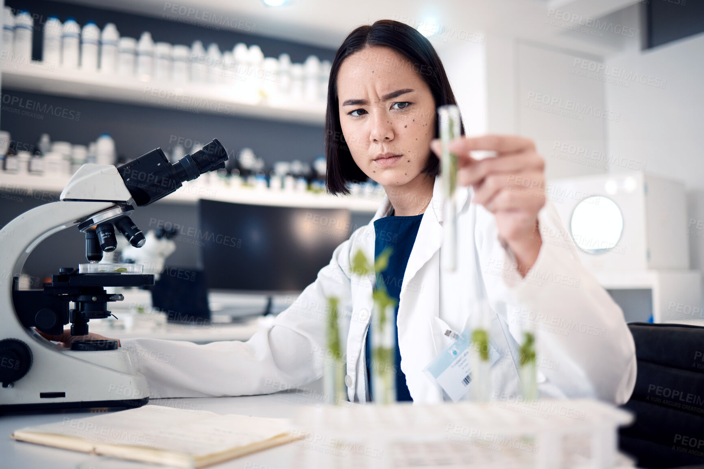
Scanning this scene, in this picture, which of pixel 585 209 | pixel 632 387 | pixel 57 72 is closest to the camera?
pixel 632 387

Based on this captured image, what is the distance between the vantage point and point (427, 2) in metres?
2.84

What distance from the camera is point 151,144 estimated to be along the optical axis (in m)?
2.97

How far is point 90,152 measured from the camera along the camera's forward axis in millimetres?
2662

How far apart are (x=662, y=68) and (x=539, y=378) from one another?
10.9ft

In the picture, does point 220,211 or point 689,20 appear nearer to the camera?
point 220,211

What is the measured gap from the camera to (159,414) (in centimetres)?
88

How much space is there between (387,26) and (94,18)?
2303 mm

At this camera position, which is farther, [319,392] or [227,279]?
[227,279]

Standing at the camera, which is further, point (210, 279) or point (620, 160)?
point (620, 160)

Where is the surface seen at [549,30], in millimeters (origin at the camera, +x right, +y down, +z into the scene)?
(1221, -1265, 3191)

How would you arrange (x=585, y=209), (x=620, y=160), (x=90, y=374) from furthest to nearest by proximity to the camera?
(x=620, y=160) → (x=585, y=209) → (x=90, y=374)

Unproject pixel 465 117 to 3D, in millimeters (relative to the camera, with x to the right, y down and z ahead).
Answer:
(733, -756, 3332)

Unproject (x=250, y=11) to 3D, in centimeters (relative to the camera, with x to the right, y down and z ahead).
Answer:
(-57, -126, 291)

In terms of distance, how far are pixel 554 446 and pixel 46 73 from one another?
2.73 m

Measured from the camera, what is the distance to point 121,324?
2.31 metres

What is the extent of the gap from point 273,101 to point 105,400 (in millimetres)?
2244

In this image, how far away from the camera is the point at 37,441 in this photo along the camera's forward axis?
0.74 metres

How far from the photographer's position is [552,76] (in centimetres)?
345

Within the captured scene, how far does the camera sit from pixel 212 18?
3002 millimetres

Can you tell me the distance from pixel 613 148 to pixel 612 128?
0.15m

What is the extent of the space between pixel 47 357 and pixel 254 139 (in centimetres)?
246

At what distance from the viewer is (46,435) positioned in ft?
2.44
